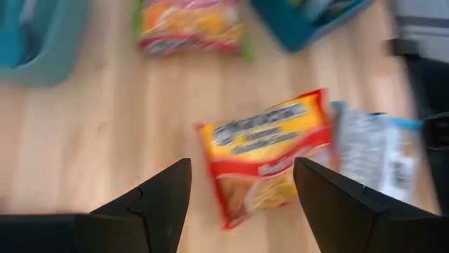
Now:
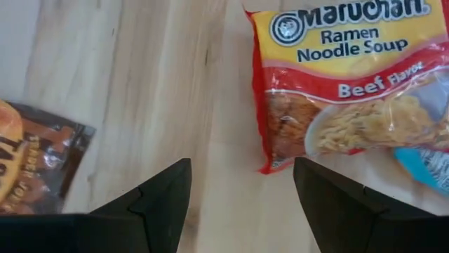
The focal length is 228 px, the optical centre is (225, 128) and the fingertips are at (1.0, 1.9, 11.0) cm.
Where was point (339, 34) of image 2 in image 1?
[255, 134]
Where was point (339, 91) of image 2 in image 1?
[262, 171]
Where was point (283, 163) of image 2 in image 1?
[238, 220]
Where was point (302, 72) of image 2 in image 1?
[237, 162]
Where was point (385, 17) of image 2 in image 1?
[280, 120]
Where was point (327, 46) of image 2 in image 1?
[249, 142]
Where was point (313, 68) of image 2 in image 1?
[243, 158]
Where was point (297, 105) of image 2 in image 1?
[238, 183]
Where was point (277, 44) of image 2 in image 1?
[219, 146]
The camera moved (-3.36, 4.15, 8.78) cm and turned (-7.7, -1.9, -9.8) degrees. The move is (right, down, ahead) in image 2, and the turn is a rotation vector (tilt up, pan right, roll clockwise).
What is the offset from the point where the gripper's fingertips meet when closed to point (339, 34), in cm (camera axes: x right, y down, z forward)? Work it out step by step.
In image 1: (255, 134)
Lens distortion: small
With the camera's turn undone = (255, 134) rotated by (7.7, 1.9, 9.8) degrees = (264, 109)
Parallax in x = 264 - 339 = -75 px
Pixels from centre = 264 - 225 = 39 px
Depth = (focal length * move right - pixels from centre * move ahead) / parallax = (228 * (-3.36) - 39 * 8.78) / (-75) = (-766.08 - 342.42) / (-75) = -1108.5 / (-75) = 14.8 cm
Right of the camera = (x - centre x) * depth / focal length = (339 - 225) * 14.8 / 228 = 7.4 cm
Down from the camera = (y - centre y) * depth / focal length = (34 - 128) * 14.8 / 228 = -6.1 cm
Offset = (right, down, depth) - fingertips = (7.4, -6.1, 14.8) - (1.0, 1.9, 11.0) = (6.4, -8.0, 3.8) cm
Is that point where the fingertips would close? no
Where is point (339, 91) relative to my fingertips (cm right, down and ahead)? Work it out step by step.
In image 1: (262, 171)
Lens distortion: small
With the camera's turn undone = (262, 171) rotated by (7.7, 1.9, 9.8) degrees = (264, 146)
Parallax in x = 264 - 339 = -75 px
Pixels from centre = 264 - 225 = 39 px
Depth = (focal length * move right - pixels from centre * move ahead) / parallax = (228 * (-3.36) - 39 * 8.78) / (-75) = (-766.08 - 342.42) / (-75) = -1108.5 / (-75) = 14.8 cm
Right of the camera = (x - centre x) * depth / focal length = (339 - 225) * 14.8 / 228 = 7.4 cm
Down from the camera = (y - centre y) * depth / focal length = (91 - 128) * 14.8 / 228 = -2.4 cm
Offset = (right, down, depth) - fingertips = (7.4, -2.4, 14.8) - (1.0, 1.9, 11.0) = (6.4, -4.3, 3.8) cm
Is that point where the fingertips would close? no
